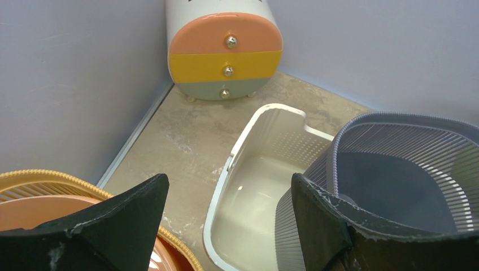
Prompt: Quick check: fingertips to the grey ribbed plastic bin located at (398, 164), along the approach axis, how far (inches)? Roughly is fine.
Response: 6

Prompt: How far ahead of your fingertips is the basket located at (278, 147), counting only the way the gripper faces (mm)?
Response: 246

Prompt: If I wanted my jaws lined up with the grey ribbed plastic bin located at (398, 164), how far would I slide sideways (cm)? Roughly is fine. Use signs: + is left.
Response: -26

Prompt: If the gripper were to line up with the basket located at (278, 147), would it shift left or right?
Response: right

